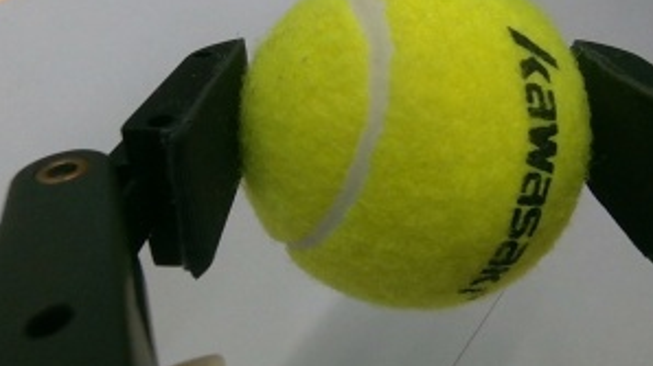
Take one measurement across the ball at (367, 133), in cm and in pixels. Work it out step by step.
Real span ≈ 6.6 cm
Opposite edges: (242, 133), (588, 133)
Span in the image = 588 − 242 = 346 px
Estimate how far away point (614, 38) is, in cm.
30.5
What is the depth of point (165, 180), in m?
0.08
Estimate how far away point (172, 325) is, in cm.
18.4
